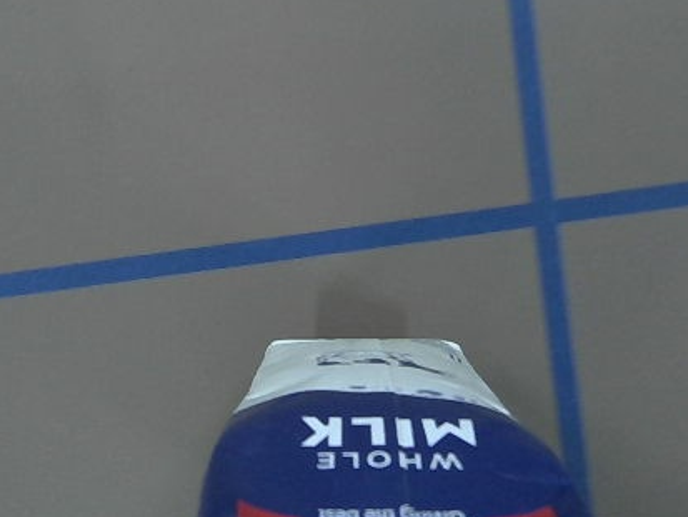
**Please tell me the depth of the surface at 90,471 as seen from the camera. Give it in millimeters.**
343 mm

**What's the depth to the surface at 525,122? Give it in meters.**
0.335 m

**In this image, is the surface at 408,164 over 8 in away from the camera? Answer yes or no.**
yes

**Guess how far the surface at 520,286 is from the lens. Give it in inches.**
13.4 in

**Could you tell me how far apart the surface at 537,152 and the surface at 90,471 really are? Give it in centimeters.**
23.9 cm

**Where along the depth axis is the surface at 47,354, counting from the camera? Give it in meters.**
0.340 m

